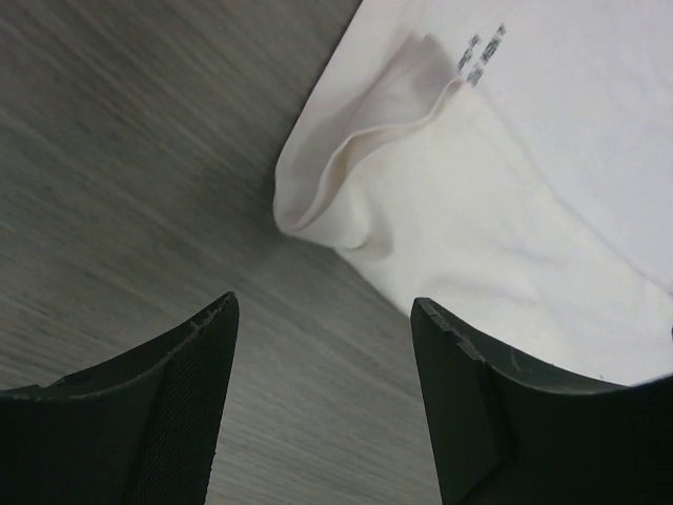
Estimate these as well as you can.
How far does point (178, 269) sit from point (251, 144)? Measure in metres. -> 0.063 metres
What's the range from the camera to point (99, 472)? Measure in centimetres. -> 6.2 centimetres
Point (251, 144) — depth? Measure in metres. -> 0.183 metres
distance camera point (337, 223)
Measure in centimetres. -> 20.5 centimetres
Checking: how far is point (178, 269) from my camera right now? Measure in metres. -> 0.176 metres
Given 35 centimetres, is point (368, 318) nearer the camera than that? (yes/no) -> yes
